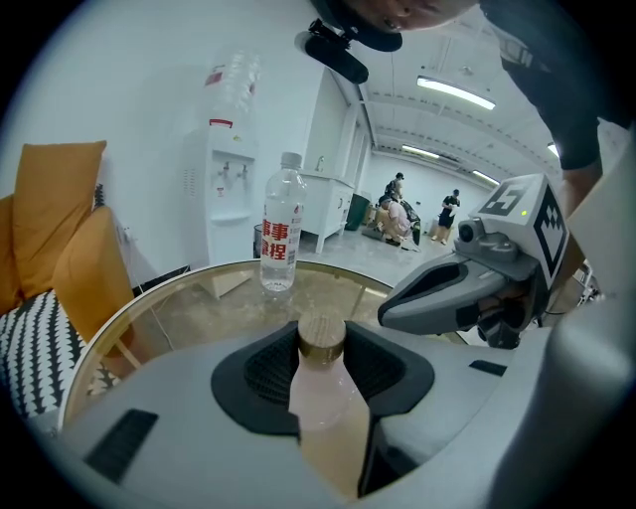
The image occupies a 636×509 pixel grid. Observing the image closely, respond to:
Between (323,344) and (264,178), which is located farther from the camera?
(264,178)

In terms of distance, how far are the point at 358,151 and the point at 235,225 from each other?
13.836ft

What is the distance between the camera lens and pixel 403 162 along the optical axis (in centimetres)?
456.5

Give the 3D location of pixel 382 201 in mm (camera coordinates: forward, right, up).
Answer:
(2573, 1188, 921)

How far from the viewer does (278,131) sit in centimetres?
111.9

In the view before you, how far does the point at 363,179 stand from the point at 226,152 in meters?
5.197

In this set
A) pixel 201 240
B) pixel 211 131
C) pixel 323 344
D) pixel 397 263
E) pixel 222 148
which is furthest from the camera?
pixel 397 263

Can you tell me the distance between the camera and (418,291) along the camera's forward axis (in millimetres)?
123

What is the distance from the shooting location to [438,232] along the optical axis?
4125 mm

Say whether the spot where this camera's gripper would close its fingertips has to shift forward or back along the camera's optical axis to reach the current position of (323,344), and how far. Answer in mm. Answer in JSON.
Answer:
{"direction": "back", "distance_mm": 26}

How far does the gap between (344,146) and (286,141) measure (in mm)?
2138

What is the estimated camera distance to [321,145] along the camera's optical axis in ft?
7.007

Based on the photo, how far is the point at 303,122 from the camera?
4.396 ft

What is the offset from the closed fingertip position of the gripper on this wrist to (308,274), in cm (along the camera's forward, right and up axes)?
(28.3, -3.2, -1.0)

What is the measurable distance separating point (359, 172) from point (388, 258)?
348.6cm

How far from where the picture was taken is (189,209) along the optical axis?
2.020 feet

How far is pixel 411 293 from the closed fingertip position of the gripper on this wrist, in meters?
0.080

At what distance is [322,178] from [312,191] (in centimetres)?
16.8

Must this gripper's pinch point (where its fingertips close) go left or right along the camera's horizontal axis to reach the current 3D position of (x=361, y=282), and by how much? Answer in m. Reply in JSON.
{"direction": "right", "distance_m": 0.111}

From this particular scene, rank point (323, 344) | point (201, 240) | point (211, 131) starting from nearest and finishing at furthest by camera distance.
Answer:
point (323, 344)
point (211, 131)
point (201, 240)

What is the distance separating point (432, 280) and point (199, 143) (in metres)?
0.863

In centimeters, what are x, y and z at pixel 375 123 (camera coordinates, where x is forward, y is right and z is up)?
(345.4, 168.1, 374.1)

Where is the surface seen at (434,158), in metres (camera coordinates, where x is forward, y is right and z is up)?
(3.816, 3.948, 3.129)

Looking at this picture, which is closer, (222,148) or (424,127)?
(222,148)

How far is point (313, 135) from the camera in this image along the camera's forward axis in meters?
1.845

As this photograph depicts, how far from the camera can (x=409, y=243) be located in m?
2.802

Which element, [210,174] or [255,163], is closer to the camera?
[210,174]
